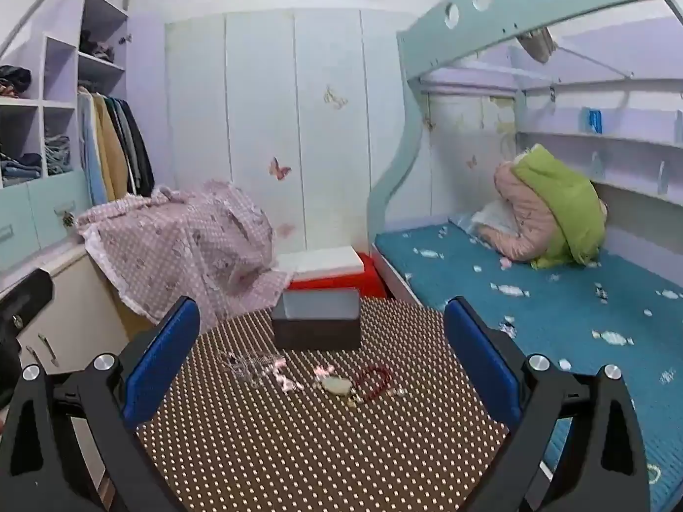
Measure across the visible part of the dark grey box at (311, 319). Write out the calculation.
Actual size ~ 14.0 cm
Edge pixels: (271, 321), (360, 318)
Size in pixels = sqrt((360 - 271)**2 + (321 - 318)**2) = 89 px
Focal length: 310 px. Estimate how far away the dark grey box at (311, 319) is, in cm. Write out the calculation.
Depth = focal length * actual size / size in pixels = 310 * 14.0 / 89 = 48.8 cm
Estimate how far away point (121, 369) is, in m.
0.064
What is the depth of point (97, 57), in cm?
109.8
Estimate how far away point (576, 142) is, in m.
1.250
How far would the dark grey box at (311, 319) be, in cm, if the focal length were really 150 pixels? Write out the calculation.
Depth = focal length * actual size / size in pixels = 150 * 14.0 / 89 = 23.6 cm
